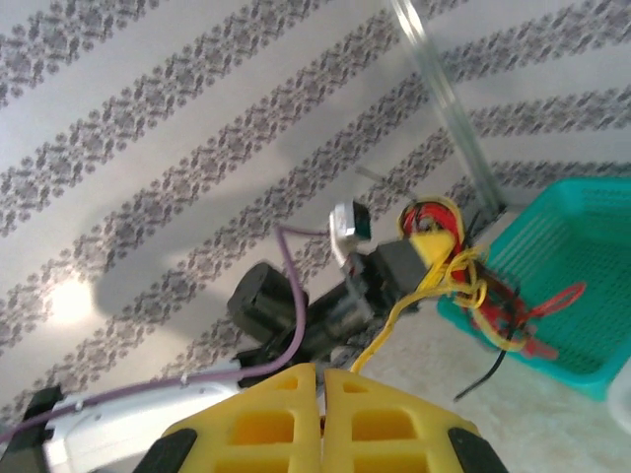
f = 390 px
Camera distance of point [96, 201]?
62 centimeters
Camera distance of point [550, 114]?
68 centimeters
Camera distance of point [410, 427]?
7 centimeters
